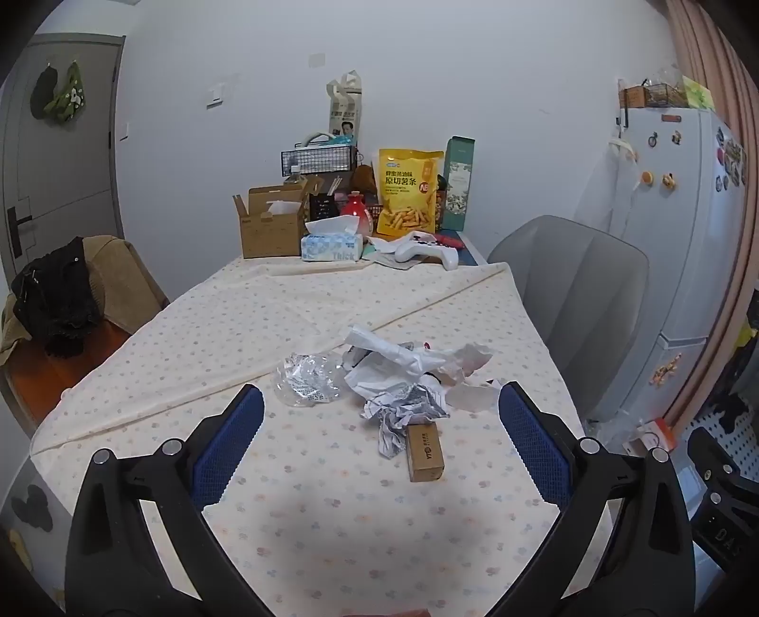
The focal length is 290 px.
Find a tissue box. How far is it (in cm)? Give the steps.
Position in the image: (330, 247)
Edge pixels: (300, 247), (362, 247)
Apparent span = 362 − 300 = 62 px
Real span ≈ 14.7 cm
Distance from the camera = focal length × real span ÷ apparent span = 290 × 14.7 ÷ 62 = 68.8 cm
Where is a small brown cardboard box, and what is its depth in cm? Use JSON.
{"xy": [422, 442], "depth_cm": 22.9}
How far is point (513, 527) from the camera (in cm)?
17.3
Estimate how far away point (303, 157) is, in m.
0.900
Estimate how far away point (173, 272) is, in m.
1.293
